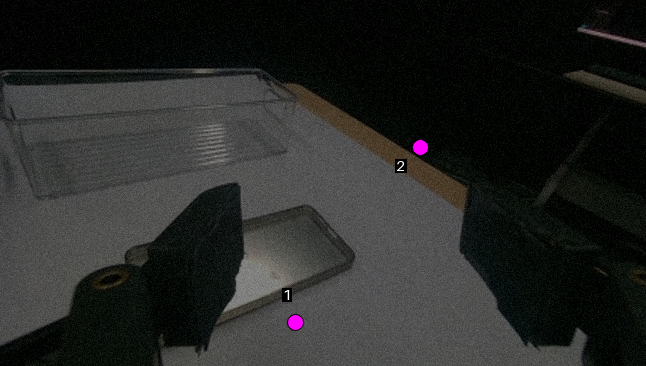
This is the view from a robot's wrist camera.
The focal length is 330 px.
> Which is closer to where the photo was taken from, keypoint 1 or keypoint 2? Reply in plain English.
Between keypoint 2 and keypoint 1, the nearer to the camera turns out to be keypoint 1.
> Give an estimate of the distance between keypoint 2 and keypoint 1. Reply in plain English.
The direct distance between keypoint 2 and keypoint 1 works out to 148.6 cm.
